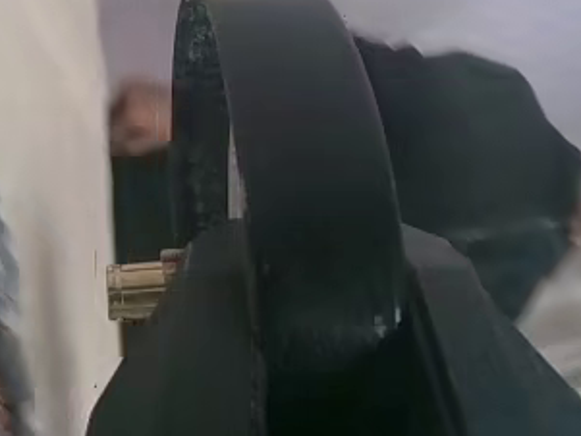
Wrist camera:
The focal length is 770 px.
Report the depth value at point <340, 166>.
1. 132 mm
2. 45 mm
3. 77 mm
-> 3. 77 mm
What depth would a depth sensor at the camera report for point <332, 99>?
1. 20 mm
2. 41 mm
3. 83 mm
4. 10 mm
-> 3. 83 mm
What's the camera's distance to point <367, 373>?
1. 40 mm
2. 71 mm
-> 2. 71 mm
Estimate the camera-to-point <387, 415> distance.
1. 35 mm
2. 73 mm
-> 2. 73 mm
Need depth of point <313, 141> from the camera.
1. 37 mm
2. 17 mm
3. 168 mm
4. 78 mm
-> 4. 78 mm
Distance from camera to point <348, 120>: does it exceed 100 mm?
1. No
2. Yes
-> 1. No
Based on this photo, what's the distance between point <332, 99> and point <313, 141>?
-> 7 mm
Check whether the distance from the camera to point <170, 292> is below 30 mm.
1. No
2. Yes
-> 1. No
